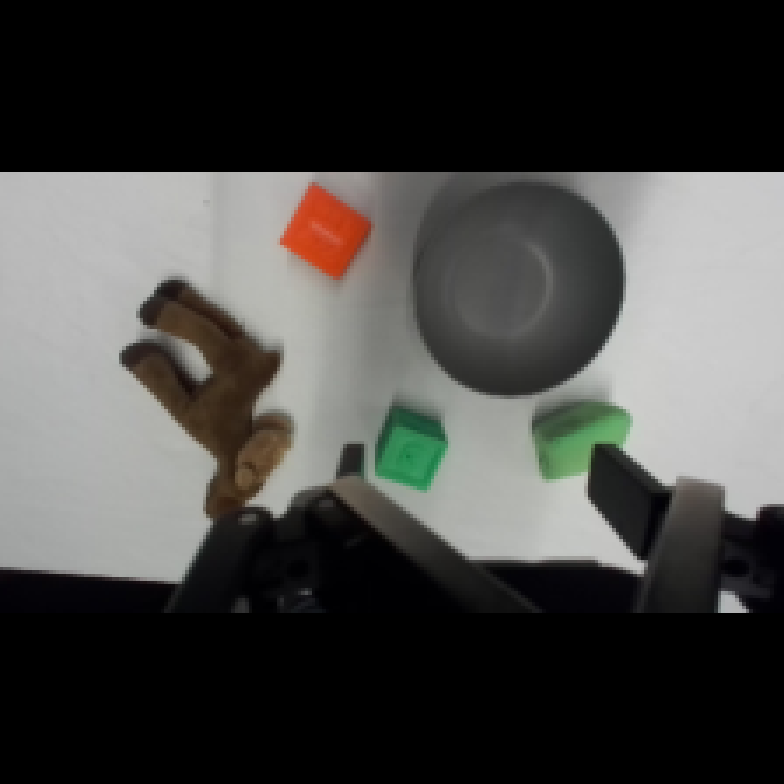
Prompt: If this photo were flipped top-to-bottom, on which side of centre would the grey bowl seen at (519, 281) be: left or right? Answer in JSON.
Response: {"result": "right"}

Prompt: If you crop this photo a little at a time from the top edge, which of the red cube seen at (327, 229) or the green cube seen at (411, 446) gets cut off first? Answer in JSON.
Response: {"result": "the red cube"}

